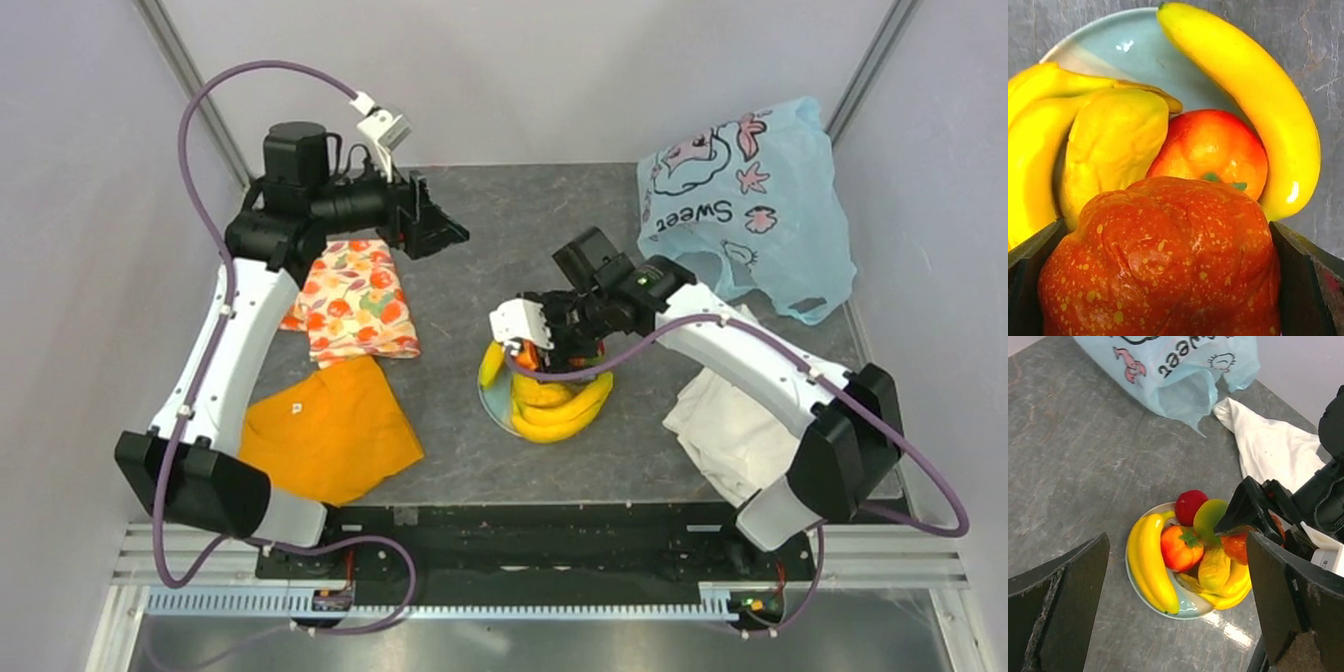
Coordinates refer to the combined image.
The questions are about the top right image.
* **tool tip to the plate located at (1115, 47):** 16.5 cm.
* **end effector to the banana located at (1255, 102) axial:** 10.2 cm.
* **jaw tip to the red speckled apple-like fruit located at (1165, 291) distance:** 5.3 cm.
